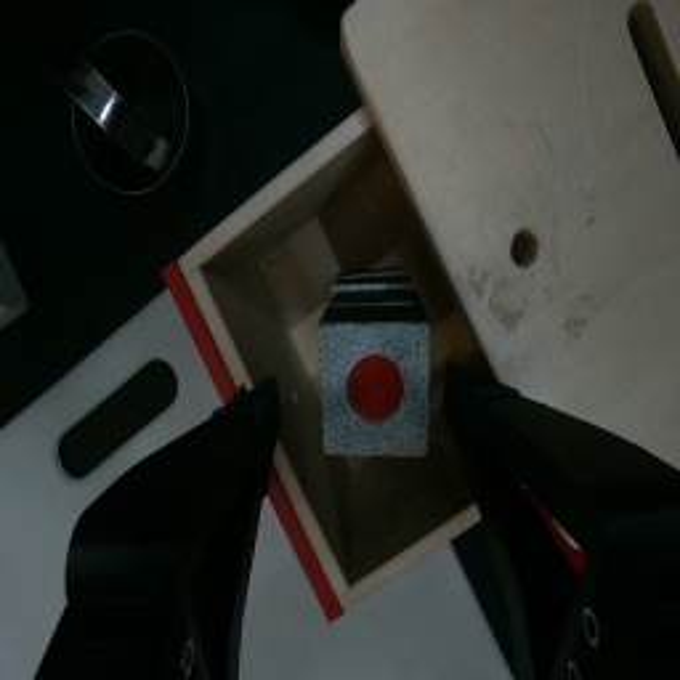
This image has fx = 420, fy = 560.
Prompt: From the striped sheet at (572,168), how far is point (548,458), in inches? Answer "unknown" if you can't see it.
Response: unknown

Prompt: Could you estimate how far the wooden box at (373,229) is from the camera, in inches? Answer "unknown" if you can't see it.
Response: 10.0 inches.

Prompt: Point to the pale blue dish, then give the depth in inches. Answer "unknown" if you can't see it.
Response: unknown

